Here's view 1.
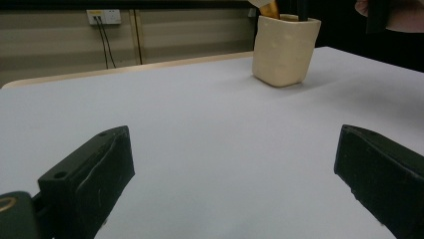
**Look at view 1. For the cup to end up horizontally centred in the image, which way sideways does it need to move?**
left

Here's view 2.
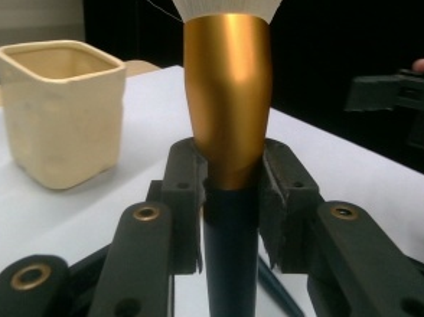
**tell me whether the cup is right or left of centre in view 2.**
left

